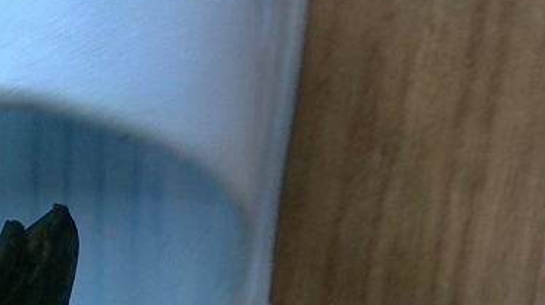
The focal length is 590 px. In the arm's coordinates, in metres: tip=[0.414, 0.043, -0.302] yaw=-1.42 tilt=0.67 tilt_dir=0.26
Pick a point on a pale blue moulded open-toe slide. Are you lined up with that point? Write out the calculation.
Pale blue moulded open-toe slide: pixel (69, 16)
Going straight down, the gripper lands at: (304, 217)
Gap right in the picture ≈ -0.033 m
Gap up in the picture ≈ 0.029 m
Picture right, in the arm's axes = (cos(yaw), sin(yaw)) = (cos(-1.42), sin(-1.42)) = (0.150, -0.989)
Picture up, in the arm's axes = (-sin(yaw), cos(yaw)) = (0.989, 0.150)
Move = gap right × picture right + gap up × picture up = -0.033 × (0.150, -0.989) + 0.029 × (0.989, 0.150) = (0.024, 0.037) m
New position = tip + move = (0.414, 0.043) + (0.024, 0.037) = (0.438, 0.080) m
Length of the move = √(0.024² + 0.037²) = 0.044 m
Lined up (within 0.02 m)? 0.044 ≥ 0.02, so no
